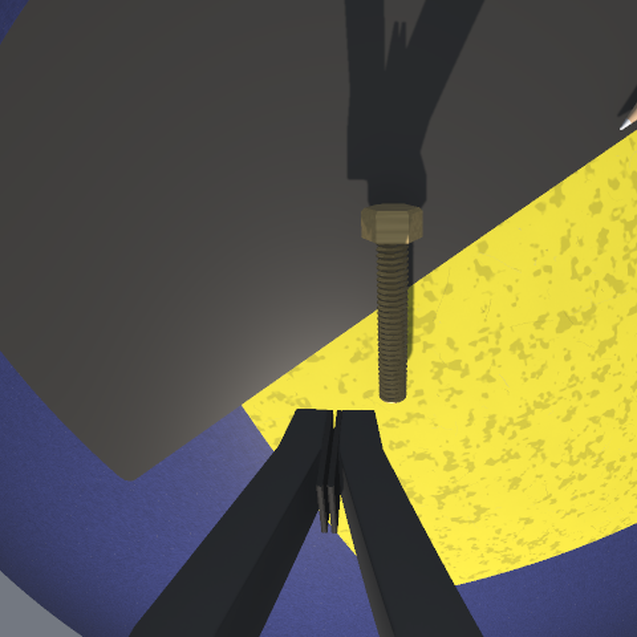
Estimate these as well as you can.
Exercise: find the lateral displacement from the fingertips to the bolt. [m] Estimate: 0.018 m to the right.
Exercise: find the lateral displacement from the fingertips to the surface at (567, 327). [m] Estimate: 0.098 m to the right.
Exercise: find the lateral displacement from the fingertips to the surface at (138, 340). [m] Estimate: 0.101 m to the left.
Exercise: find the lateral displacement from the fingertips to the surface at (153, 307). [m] Estimate: 0.088 m to the left.
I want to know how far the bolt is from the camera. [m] That's 0.146 m.
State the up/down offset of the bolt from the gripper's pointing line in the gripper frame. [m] Estimate: 0.031 m up.
